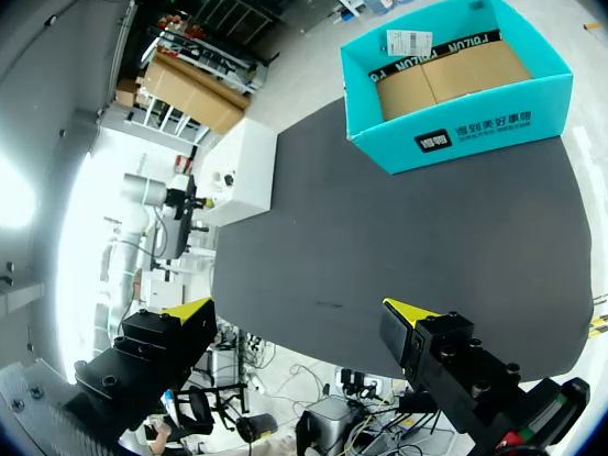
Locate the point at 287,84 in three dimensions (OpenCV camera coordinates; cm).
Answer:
(-19.6, -176.2, 245.9)

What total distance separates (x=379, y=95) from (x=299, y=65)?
2.549 metres

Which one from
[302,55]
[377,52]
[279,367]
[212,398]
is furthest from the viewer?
[302,55]

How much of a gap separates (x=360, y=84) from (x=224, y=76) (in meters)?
3.361

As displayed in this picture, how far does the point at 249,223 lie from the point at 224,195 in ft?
0.810

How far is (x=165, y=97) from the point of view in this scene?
282.4cm

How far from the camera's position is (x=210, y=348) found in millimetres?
1787

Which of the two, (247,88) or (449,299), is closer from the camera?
(449,299)

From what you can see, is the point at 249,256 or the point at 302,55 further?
the point at 302,55

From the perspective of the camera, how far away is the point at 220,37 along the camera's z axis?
8.379 feet

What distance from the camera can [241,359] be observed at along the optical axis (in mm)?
1906

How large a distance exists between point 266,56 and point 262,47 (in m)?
0.720

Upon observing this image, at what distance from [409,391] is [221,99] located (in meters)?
3.928

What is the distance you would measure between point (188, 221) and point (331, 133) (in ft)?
4.898

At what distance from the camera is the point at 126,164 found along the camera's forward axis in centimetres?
371.7

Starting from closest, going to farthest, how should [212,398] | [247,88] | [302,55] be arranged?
[212,398]
[302,55]
[247,88]

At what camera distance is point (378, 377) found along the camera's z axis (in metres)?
0.948

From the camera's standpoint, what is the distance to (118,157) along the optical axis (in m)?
3.566

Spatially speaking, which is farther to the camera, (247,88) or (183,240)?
(247,88)

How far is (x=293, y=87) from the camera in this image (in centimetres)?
234.8

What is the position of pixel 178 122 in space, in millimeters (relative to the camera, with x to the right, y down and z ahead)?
(-2865, -2400, 4373)

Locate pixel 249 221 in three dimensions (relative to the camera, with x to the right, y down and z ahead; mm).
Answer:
(-198, -24, 823)

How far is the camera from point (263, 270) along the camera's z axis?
2.316 feet
